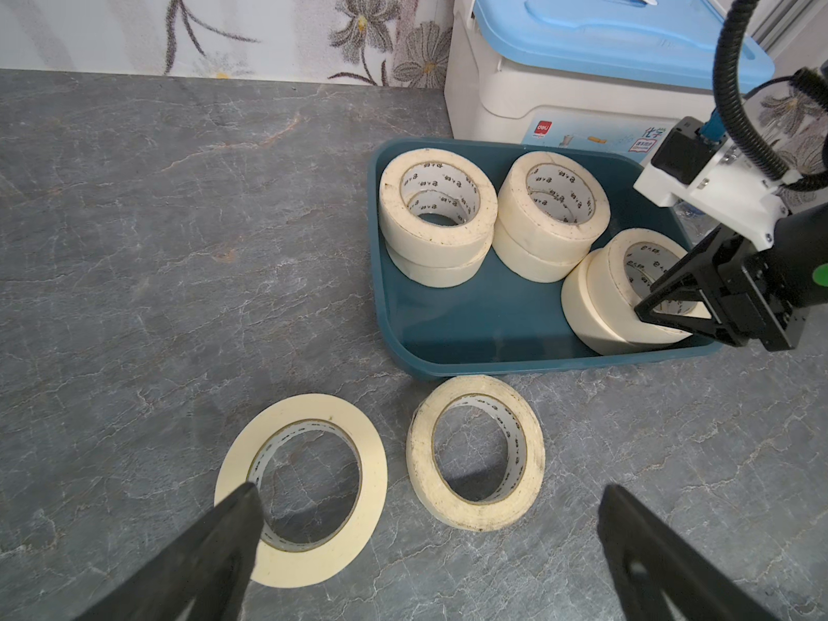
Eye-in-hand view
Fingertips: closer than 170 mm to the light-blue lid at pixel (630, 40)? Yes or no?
no
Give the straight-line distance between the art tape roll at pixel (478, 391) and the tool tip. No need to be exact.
210 mm
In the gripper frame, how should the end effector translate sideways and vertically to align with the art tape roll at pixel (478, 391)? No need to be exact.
right 45 mm; down 109 mm
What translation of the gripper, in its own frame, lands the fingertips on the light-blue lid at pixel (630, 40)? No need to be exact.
right 199 mm; up 153 mm; forward 347 mm
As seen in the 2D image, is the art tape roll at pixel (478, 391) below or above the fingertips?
above
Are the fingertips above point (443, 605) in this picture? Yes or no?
yes
